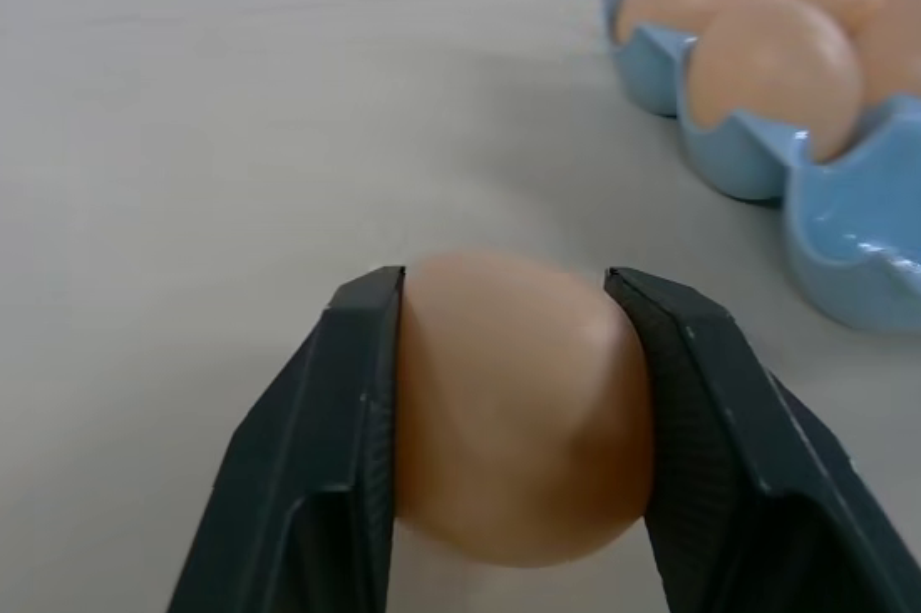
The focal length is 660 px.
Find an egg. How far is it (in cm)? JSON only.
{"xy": [523, 406], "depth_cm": 7.8}
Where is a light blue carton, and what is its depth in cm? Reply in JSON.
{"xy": [891, 225], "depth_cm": 14.7}
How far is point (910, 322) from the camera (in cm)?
13.2
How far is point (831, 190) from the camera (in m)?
0.150
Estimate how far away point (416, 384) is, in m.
0.083
